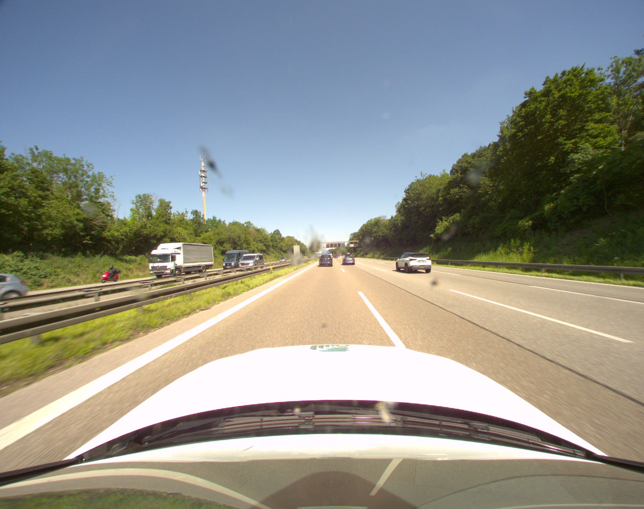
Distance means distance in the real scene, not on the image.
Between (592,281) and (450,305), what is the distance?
10238 mm

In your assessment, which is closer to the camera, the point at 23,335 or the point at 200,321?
the point at 23,335

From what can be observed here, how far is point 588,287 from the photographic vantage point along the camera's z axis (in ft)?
32.3

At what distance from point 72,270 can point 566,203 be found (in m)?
48.1

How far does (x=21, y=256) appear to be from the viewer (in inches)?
907

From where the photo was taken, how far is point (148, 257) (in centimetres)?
3982

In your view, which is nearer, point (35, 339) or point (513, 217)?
point (35, 339)

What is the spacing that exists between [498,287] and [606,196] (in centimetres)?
1956

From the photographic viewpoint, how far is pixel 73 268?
26439 millimetres

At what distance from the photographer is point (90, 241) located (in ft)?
104

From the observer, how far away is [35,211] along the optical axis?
82.0ft

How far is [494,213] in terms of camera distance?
30190 mm

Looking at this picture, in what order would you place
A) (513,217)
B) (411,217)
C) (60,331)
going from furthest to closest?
(411,217), (513,217), (60,331)

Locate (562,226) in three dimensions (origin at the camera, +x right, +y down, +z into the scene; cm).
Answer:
(2082, -230, 2129)

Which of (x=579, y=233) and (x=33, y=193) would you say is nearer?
(x=579, y=233)

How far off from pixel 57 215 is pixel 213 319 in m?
33.5

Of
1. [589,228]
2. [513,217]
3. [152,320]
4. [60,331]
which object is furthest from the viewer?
[513,217]

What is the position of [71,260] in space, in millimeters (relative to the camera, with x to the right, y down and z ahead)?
(-28907, 866, 27350)

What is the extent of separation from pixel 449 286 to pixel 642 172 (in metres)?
18.1

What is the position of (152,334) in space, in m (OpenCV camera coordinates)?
(-3.44, 1.59, 4.76)

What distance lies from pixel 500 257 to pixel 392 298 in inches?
845

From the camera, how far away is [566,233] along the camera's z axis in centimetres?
2078

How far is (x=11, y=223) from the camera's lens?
78.3 feet
